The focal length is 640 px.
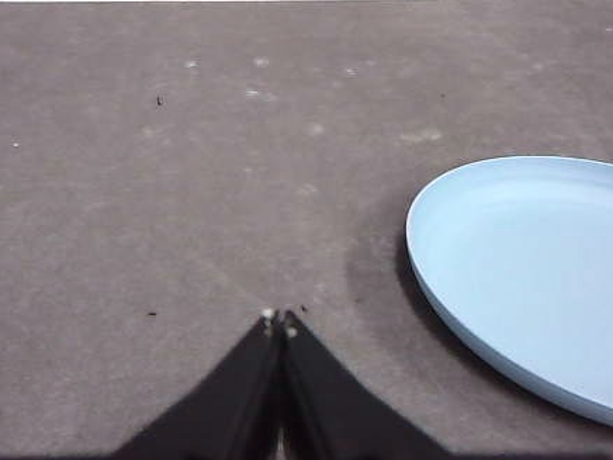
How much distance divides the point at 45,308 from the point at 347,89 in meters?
0.329

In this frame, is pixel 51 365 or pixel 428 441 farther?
pixel 51 365

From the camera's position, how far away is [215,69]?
0.561 metres

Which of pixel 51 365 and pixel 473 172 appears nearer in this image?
pixel 51 365

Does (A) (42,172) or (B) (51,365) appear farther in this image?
(A) (42,172)

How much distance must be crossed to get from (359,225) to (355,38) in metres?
0.333

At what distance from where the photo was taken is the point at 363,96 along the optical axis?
529 millimetres

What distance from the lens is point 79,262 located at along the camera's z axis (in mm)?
330

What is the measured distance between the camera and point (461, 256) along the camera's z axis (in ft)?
1.142

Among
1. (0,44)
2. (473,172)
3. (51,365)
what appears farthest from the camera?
(0,44)

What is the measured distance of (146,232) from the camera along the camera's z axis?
0.355m

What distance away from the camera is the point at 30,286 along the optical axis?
1.023 feet

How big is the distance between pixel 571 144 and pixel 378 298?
0.799 feet

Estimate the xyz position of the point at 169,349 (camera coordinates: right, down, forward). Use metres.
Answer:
(-0.061, 0.053, 0.285)

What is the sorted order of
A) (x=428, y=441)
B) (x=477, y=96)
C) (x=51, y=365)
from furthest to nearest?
(x=477, y=96), (x=51, y=365), (x=428, y=441)

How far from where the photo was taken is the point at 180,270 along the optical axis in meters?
0.329

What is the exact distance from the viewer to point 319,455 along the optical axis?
0.083m

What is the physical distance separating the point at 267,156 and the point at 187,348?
0.598 feet

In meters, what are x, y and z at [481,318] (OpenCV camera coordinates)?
(0.083, 0.042, 0.311)

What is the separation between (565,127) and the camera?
50.2 cm

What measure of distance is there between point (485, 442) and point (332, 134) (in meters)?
0.266

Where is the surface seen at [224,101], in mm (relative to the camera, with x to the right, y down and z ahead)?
(-66, -103, 505)

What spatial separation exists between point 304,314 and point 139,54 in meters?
0.371
